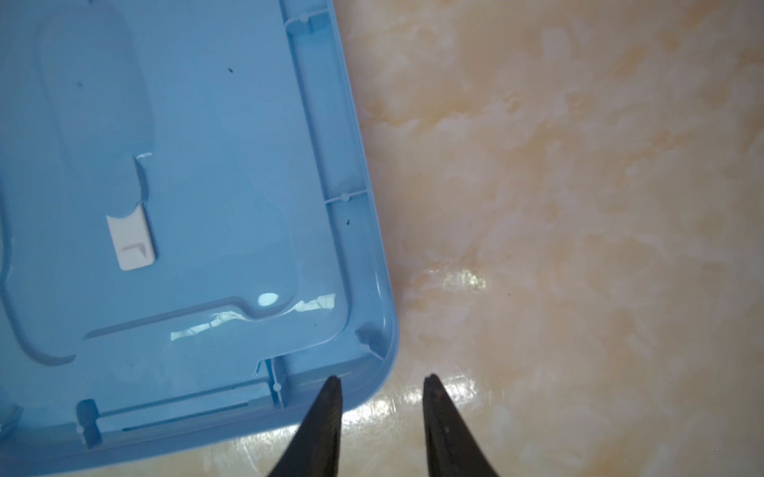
Does the end effector have to travel left to line up with the lid located at (206, 206)? Answer yes or no. -> Yes.
Tell me how far into the scene the lid located at (206, 206) sits, measured from the camera. I need it in centimeters. Leave out the unit. -> 13.1
